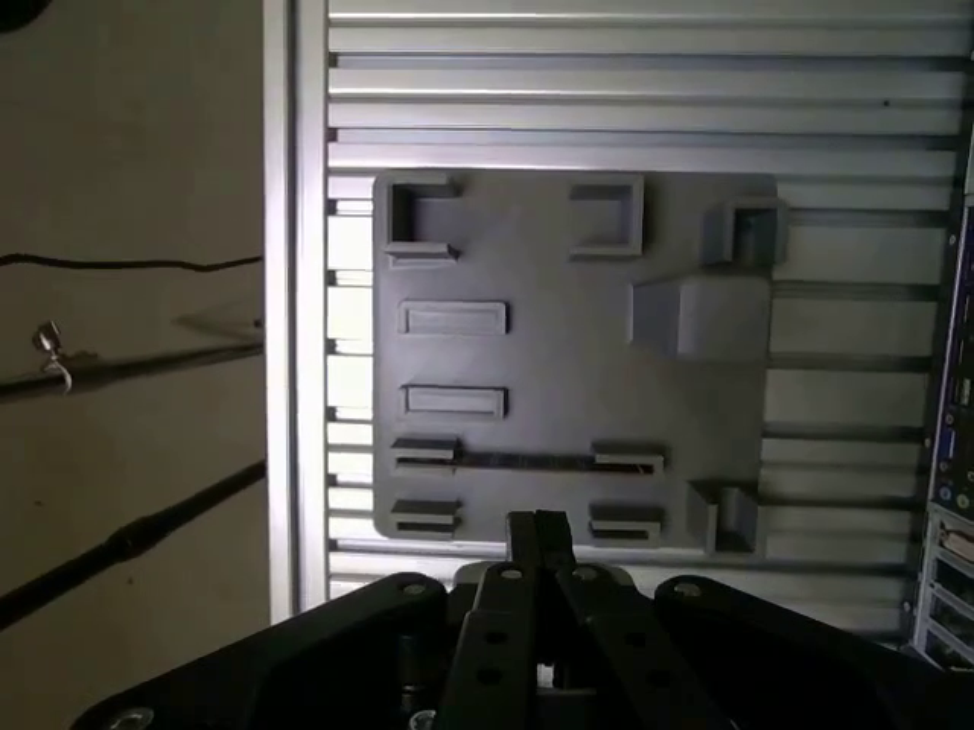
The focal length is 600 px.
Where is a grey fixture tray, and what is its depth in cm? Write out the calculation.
Position in the image: (569, 358)
Opposite edges: (376, 356), (766, 365)
Apparent span = sqrt((766 - 376)^2 + (365 - 356)^2) = 390 px
Physical span ≈ 21.5 cm
Depth = focal length * physical span / apparent span = 600 * 21.5 / 390 = 33.1 cm
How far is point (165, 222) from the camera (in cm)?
117.1
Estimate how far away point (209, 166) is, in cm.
115.1
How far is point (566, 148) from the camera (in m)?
0.327
